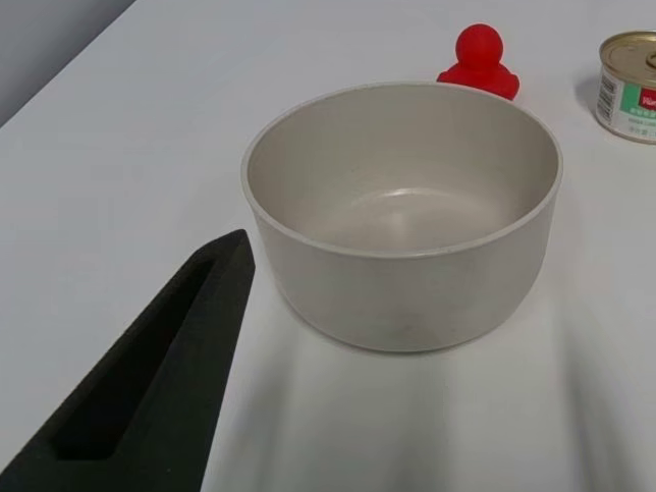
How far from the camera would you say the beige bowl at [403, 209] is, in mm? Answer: approximately 294 millimeters
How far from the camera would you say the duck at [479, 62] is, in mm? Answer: approximately 348 millimeters
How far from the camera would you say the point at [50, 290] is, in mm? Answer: approximately 289 millimeters
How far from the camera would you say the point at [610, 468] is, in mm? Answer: approximately 187 millimeters
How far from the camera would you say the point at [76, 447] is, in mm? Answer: approximately 83 millimeters
